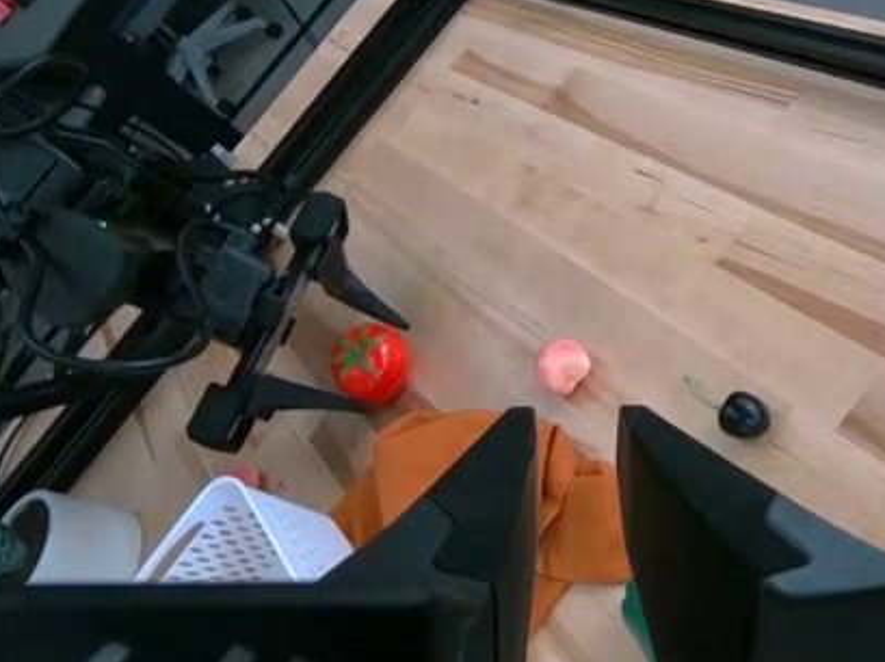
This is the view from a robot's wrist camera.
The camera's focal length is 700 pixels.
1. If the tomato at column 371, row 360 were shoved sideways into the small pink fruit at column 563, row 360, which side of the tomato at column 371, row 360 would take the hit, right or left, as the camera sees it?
right
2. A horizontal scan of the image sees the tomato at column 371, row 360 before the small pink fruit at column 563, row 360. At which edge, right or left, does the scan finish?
right
